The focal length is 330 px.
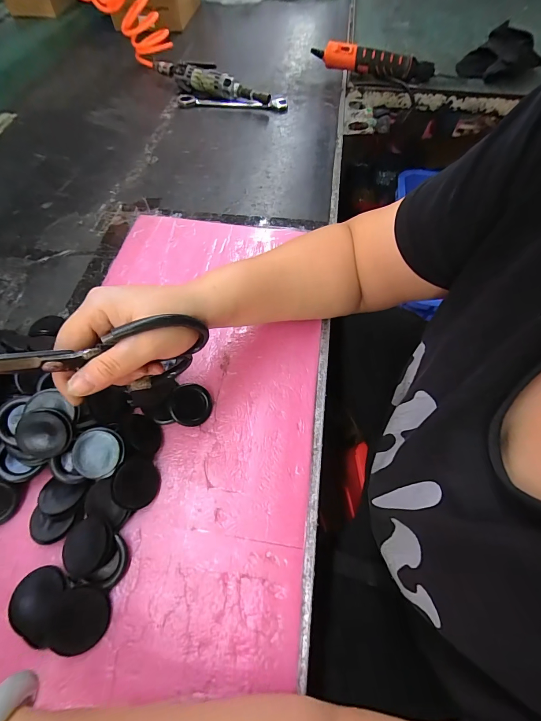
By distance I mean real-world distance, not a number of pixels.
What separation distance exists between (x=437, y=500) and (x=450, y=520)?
17mm

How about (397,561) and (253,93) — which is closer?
(397,561)

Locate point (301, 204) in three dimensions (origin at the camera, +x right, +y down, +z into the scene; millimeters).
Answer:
(49, -244, 501)

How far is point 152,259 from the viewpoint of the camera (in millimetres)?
434

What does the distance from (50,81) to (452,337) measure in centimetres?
91.9

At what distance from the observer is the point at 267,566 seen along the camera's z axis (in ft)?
0.92

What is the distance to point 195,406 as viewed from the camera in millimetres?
326

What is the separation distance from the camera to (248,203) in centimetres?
50.7

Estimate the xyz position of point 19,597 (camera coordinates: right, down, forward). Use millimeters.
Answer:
(-187, 175, 249)

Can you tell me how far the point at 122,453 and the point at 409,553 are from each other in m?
0.23

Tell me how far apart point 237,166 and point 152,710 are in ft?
2.11

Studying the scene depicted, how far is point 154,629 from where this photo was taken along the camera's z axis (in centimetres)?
25.8

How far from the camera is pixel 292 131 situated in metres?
0.60

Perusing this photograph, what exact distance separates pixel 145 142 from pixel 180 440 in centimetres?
56.6

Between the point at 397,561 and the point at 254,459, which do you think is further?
the point at 254,459

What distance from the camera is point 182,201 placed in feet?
1.65

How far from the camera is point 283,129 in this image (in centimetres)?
60.4

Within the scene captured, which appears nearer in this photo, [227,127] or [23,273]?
[23,273]

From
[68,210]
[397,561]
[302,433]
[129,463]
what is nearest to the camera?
[397,561]

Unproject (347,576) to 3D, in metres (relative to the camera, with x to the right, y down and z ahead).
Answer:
(0.091, 0.256, 0.409)

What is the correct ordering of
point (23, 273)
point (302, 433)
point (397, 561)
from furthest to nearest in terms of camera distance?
point (23, 273) → point (302, 433) → point (397, 561)

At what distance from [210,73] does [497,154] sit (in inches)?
26.24

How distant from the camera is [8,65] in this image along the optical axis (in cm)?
69.4
